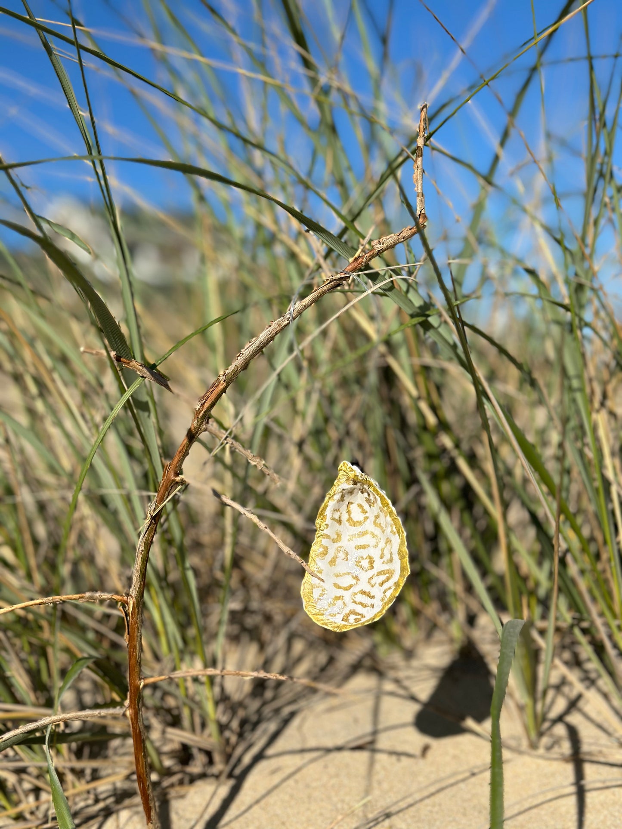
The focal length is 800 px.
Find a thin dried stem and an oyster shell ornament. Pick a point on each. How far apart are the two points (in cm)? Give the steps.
Thin dried stem: at (244, 676), depth ≈ 42.1 cm
Oyster shell ornament: at (355, 554), depth ≈ 39.4 cm
Gap in the image plane ≈ 9.0 cm
Depth gap = 42.1 - 39.4 = 2.7 cm
Straight-line distance = √(gap in the image plane² + depth gap²) = √(9.0² + 2.7²) = 9.4 cm
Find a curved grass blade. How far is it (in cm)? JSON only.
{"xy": [112, 419], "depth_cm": 38.2}
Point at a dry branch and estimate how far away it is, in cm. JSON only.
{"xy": [177, 478], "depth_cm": 39.3}
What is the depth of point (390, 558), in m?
0.387
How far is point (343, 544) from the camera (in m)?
0.396
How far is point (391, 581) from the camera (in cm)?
38.6
